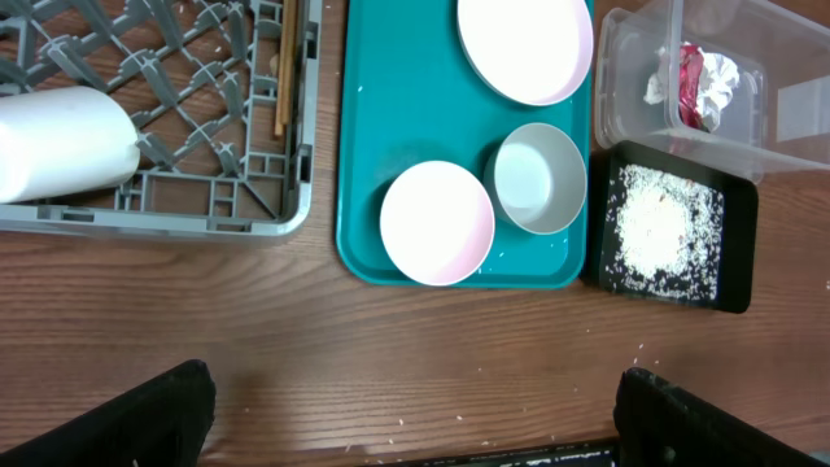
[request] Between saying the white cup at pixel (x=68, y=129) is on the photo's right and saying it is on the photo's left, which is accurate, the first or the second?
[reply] the second
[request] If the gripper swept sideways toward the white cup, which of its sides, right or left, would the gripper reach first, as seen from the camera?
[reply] right
